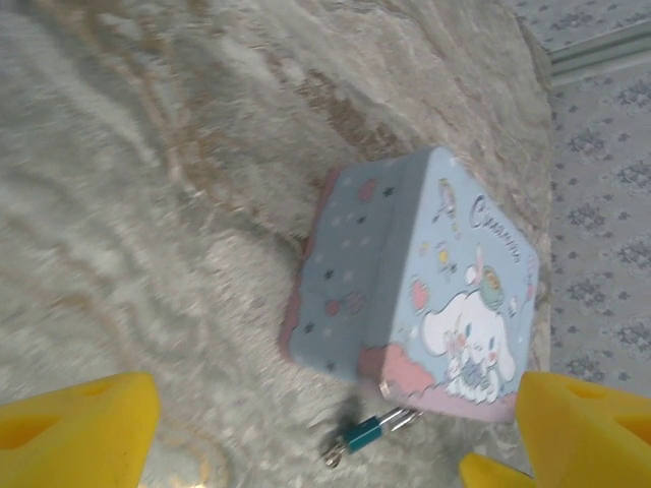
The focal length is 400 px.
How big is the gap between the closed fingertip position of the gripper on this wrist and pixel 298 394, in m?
0.153

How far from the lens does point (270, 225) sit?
22.0 cm

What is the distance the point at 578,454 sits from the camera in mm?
71

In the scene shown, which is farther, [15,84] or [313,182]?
[313,182]

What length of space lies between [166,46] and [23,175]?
83mm

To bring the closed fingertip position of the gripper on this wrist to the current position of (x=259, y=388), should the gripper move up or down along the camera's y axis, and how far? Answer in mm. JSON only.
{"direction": "down", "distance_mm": 43}

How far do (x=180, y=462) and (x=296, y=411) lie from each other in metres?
0.070

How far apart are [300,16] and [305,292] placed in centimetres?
16.3

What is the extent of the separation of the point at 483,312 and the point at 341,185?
11.4cm

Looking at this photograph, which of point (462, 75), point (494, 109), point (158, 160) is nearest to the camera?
point (158, 160)

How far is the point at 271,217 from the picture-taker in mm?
221

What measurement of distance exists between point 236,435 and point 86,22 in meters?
0.198

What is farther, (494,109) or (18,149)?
(494,109)

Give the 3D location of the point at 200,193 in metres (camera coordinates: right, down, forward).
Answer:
(-0.062, -0.024, 0.191)

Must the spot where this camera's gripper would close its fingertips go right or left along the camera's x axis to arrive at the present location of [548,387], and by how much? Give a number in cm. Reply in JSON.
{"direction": "right", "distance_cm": 4.3}

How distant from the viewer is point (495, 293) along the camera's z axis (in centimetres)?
25.1

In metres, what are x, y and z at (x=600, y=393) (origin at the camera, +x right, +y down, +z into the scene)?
(0.053, 0.029, 0.077)

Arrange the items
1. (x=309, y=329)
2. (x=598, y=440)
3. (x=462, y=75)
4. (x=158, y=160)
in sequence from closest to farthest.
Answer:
(x=598, y=440) < (x=158, y=160) < (x=309, y=329) < (x=462, y=75)

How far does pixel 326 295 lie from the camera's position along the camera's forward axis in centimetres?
21.1

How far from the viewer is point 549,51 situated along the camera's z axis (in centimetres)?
61.2

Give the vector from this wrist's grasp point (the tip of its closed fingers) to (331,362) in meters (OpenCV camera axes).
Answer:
(-0.001, 0.022, 0.099)

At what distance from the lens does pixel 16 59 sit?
141 millimetres

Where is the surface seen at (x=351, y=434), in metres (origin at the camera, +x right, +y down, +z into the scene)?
(0.013, 0.121, 0.253)

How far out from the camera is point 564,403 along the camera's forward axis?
7.6 cm

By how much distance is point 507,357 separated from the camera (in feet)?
0.873

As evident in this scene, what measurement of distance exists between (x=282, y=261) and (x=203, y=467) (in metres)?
0.109
